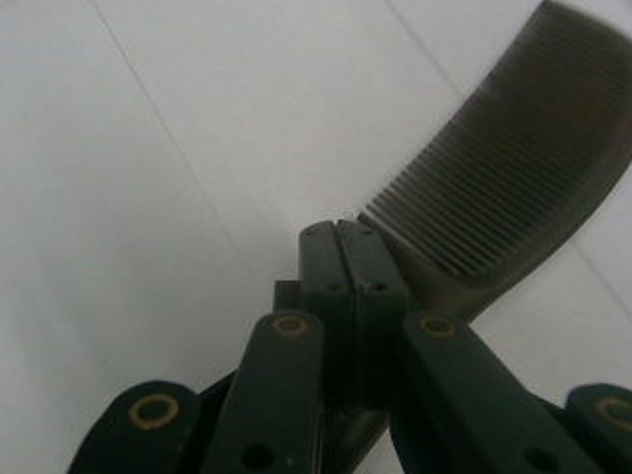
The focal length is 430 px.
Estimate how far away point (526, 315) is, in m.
0.13
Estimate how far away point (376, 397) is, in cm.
7.7
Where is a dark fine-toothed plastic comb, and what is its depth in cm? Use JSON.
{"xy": [510, 178], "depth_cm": 13.4}
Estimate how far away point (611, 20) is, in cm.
14.7
